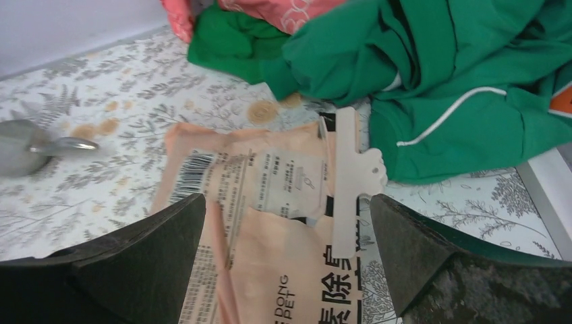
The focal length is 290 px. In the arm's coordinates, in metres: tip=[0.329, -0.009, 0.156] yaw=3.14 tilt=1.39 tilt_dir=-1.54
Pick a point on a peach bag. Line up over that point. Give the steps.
Peach bag: pixel (283, 270)
Going straight down, the gripper lands at: (312, 251)
Error right in the image ≈ -0.023 m
Error up in the image ≈ -0.014 m
Image right, in the arm's axes = (cos(yaw), sin(yaw)) = (cos(3.14), sin(3.14)) = (-1.000, 0.002)
Image up, in the arm's axes = (-sin(yaw), cos(yaw)) = (-0.002, -1.000)
Move = error right * image right + error up * image up = -0.023 * (-1.000, 0.002) + (-0.014) * (-0.002, -1.000) = (0.023, 0.014) m
Target = tip + move = (0.329, -0.009) + (0.023, 0.014) = (0.352, 0.005) m
Distance to move = sqrt(0.023^2 + 0.014^2) = 0.027 m
Lined up to begin with (within 0.02 m)? 0.027 >= 0.02, so no
